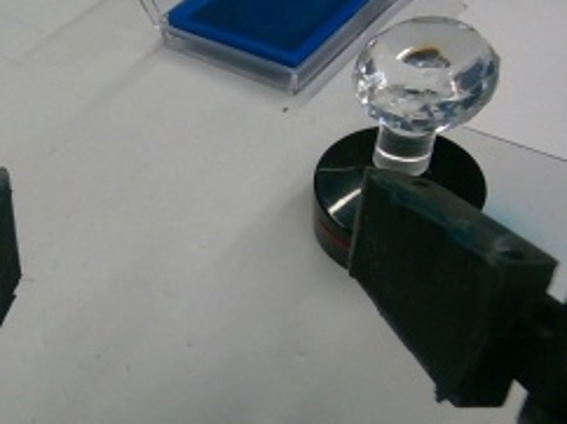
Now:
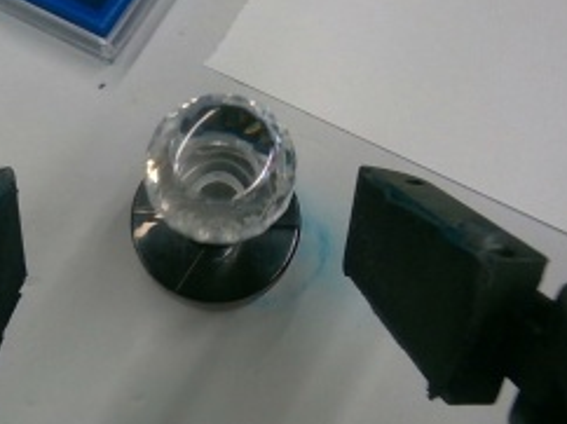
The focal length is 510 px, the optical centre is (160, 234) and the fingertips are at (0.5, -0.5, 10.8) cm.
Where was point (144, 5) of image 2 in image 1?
[332, 51]
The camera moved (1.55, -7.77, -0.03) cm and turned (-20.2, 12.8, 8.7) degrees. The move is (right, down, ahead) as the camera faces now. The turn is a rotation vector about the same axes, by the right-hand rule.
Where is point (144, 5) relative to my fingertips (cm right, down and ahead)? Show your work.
In image 1: (332, 51)
Lens distortion: small
With the camera's turn undone = (332, 51) rotated by (20.2, -12.8, -8.7) degrees = (186, -198)
Parallax in y = -198 - 5 = -203 px
Pixels from centre = -198 - 234 = -432 px
Depth = (focal length * move down - pixels from centre * move ahead) / parallax = (510 * (-7.77) - (-432) * (-0.03)) / (-203) = (-3962.7 - 12.96) / (-203) = -3975.66 / (-203) = 19.6 cm
Right of the camera = (x - centre x) * depth / focal length = (144 - 160) * 19.6 / 510 = -0.6 cm
Down from the camera = (y - centre y) * depth / focal length = (5 - 234) * 19.6 / 510 = -8.8 cm
From the fingertips = (right, down, depth) - fingertips = (-0.6, -8.8, 19.6) - (0.5, -0.5, 10.8) = (-1.1, -8.3, 8.8) cm
Between the fingers? no
